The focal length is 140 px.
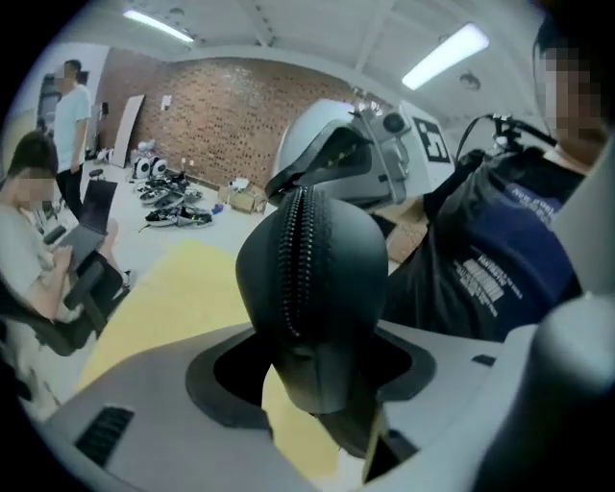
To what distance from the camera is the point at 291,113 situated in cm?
169.9

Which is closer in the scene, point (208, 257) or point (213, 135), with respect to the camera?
point (208, 257)

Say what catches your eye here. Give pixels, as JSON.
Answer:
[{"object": "zip", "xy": [293, 259]}]

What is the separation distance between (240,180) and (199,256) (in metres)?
2.357

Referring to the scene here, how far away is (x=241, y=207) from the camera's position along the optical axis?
6.758ft

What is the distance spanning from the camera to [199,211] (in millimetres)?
1624

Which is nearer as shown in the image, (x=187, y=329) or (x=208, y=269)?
(x=187, y=329)

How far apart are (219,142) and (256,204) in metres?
1.353

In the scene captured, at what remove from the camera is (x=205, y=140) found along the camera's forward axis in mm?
1911

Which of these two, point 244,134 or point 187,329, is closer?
point 187,329

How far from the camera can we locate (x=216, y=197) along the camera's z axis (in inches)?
87.96

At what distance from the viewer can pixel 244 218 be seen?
2061 mm

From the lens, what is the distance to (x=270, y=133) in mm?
1870

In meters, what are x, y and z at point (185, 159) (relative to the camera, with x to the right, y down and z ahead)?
(-2.468, -1.743, 2.077)

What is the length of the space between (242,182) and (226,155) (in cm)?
59.1

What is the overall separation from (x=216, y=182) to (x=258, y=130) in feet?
4.082

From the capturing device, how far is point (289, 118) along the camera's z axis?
1741mm

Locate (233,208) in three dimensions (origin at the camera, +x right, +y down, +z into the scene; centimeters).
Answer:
(-124.6, -64.9, 215.2)
